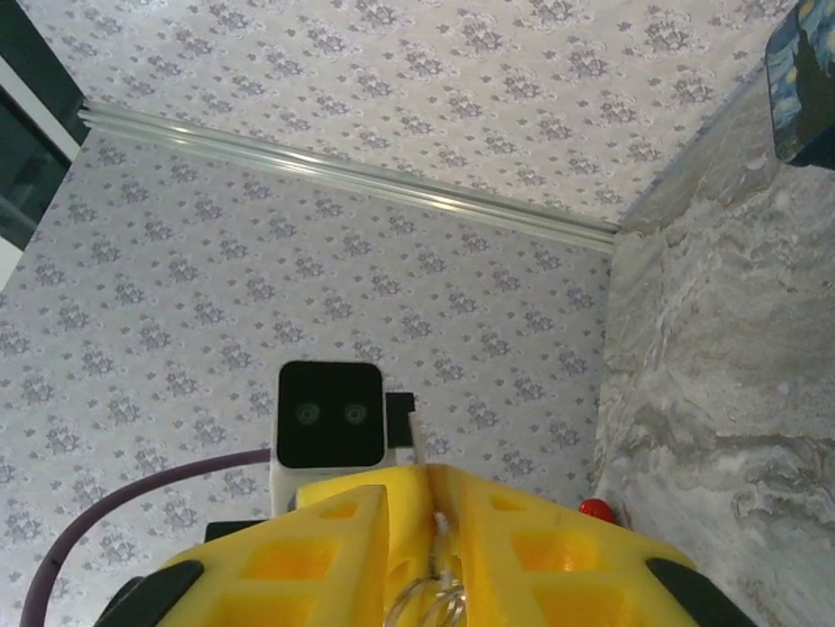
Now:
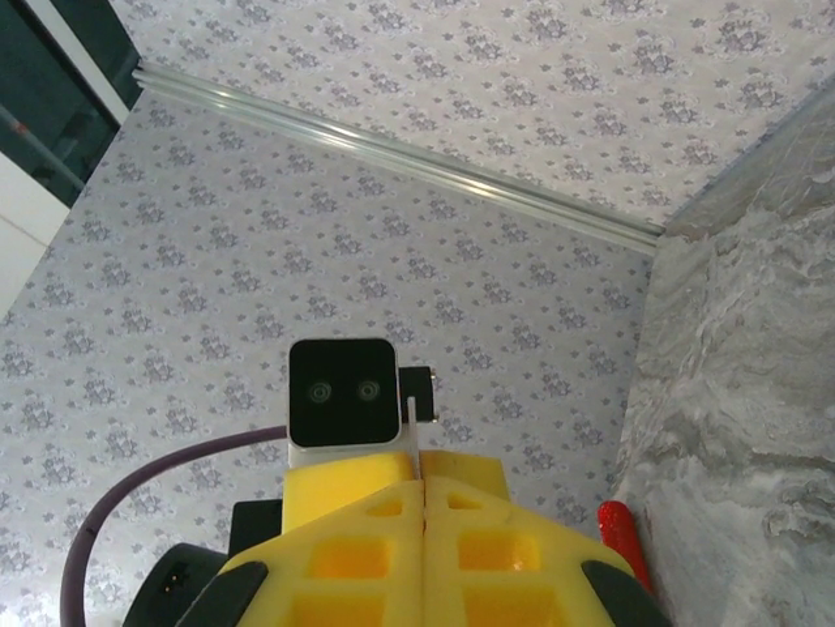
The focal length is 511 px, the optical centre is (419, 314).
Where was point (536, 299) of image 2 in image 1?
[502, 306]
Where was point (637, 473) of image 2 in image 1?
[614, 469]
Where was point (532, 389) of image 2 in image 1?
[506, 396]
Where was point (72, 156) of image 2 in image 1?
[29, 202]
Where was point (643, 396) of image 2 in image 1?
[613, 392]
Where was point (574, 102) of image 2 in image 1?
[518, 110]
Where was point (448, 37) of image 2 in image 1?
[388, 56]
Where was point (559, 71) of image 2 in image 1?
[499, 81]
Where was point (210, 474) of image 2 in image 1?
[185, 514]
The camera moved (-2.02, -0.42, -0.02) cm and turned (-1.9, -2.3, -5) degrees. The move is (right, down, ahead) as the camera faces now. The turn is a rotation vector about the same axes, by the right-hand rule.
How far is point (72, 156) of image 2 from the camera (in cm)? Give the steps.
Same point in image 1: (29, 202)
Lens distortion: small
Corrected for the turn = (29, 202) rotated by (1.9, 2.3, 5) degrees = (69, 155)
Parallax in x = 69 − 72 = -3 px, too small to triangulate
Depth ≈ 245.3 cm
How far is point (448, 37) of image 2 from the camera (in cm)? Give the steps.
Same point in image 1: (388, 56)
Lens distortion: small
Corrected for the turn = (388, 56) rotated by (1.9, 2.3, 5) degrees = (432, 34)
Parallax in x = 432 − 448 = -16 px
Pixels from centre = 432 − 419 = 13 px
Depth = (focal length × move right − pixels from centre × move ahead) / parallax = (511 × (-2.02) − 13 × (-0.02)) / (-16) = (-1032.22 − (-0.26)) / (-16) = -1031.96 / (-16) = 64.5 cm
